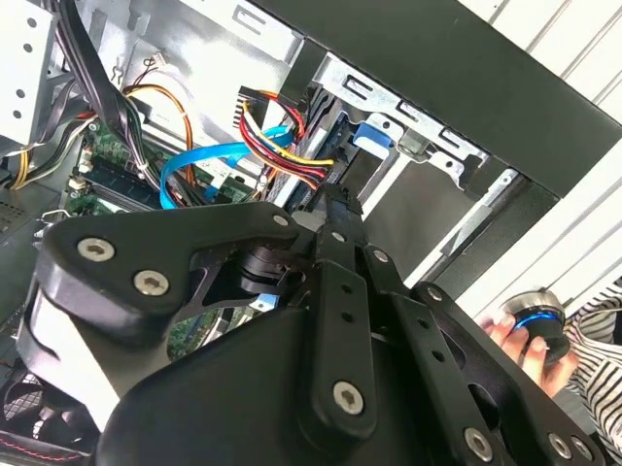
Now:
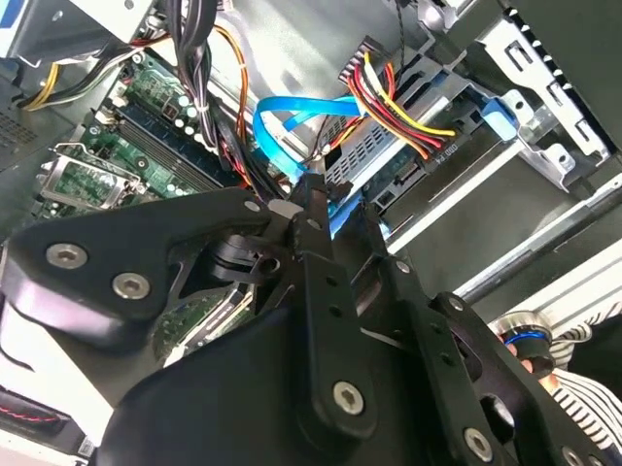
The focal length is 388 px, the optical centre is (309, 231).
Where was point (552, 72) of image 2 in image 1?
[396, 94]
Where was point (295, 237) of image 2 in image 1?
on the gripper
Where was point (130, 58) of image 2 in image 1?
[87, 128]
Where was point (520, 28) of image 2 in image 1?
[349, 64]
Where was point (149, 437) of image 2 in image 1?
on the gripper
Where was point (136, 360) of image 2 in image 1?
on the gripper
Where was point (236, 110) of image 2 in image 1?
hidden
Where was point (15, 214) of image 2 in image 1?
[25, 278]
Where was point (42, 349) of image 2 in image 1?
on the gripper
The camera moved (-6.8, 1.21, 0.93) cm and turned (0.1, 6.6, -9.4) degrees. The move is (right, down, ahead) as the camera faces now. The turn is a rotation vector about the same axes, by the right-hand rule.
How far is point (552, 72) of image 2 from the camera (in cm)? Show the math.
In image 1: (396, 94)
Lens distortion: small
Corrected for the turn = (396, 94) rotated by (-0.1, -6.6, 9.4) degrees = (371, 110)
Shift in x = 371 - 552 = -181 px
Pixels from centre = 371 - 309 = 62 px
Depth = (focal length * move right - pixels from centre * move ahead) / shift = (388 * (-6.8) - 62 * 0.93) / (-181) = (-2638.4 - 57.66) / (-181) = -2696.06 / (-181) = 14.9 cm
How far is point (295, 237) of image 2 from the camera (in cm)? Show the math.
In image 1: it moves with the camera, so can't triangulate
Depth by eye ~ 10.9 cm
